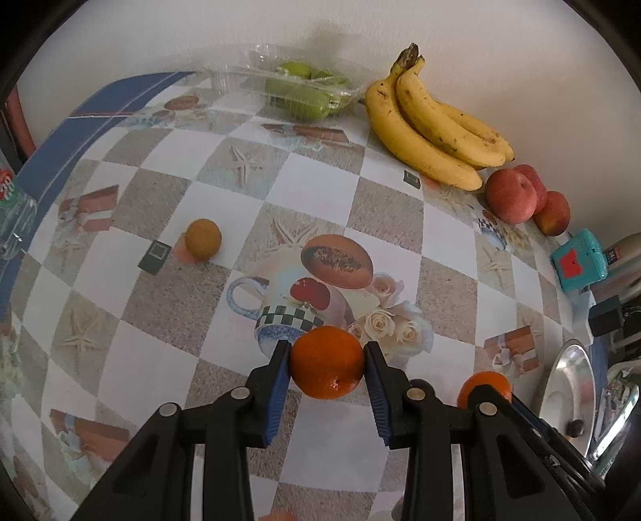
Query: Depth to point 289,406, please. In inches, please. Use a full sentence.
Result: The z-distance from the camera to point 289,406 is 5.2in.
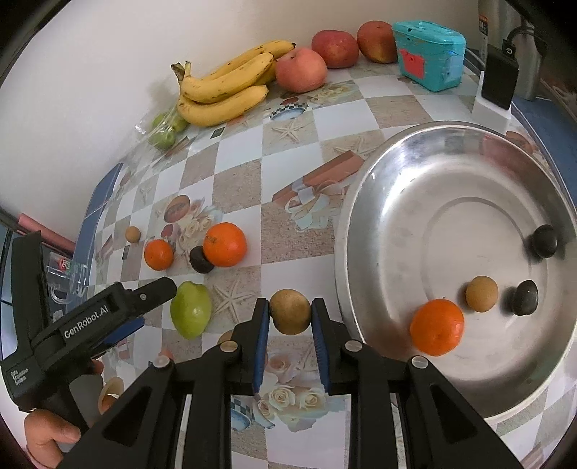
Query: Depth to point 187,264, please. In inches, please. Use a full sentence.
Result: The z-distance from the camera to point 187,264 is 9.0in.
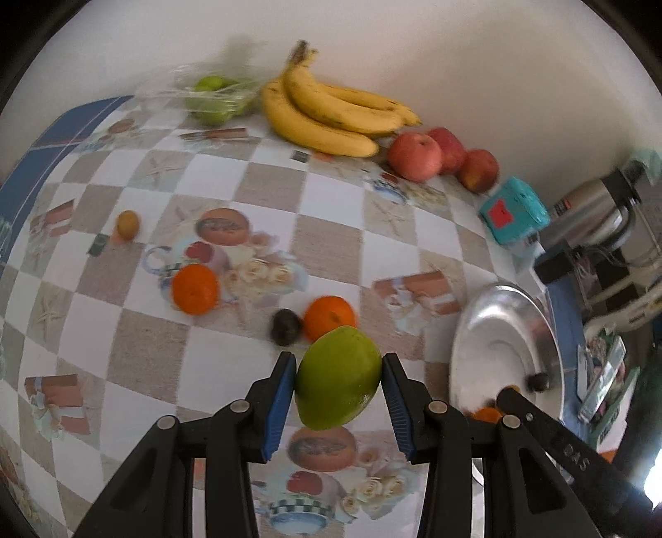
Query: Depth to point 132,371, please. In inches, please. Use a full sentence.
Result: The z-distance from the camera to point 132,371 is 5.5in.
